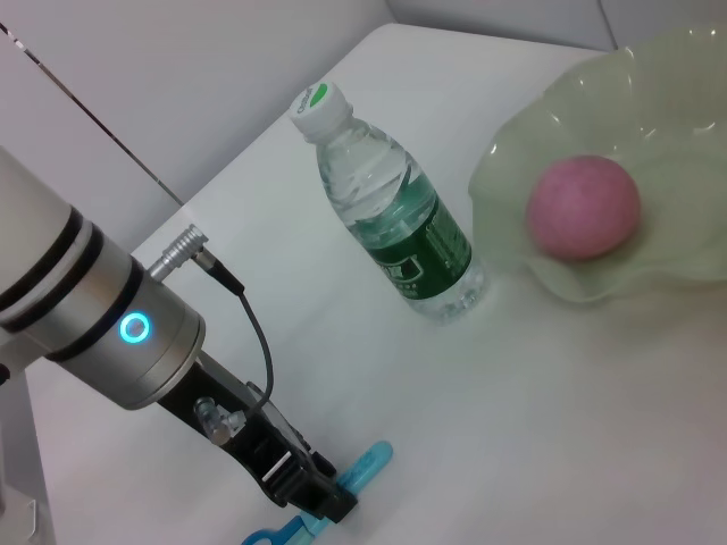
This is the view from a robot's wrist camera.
(1) Assess: is the bottle at <382, 195> narrow enough for a finger spread of 3 inches? Answer yes or no.
Solution: yes
(2) Up or down in the image: which way must the bottle at <382, 195> move to reach the blue-and-teal plastic-handled scissors at <303, 527>?
Solution: down
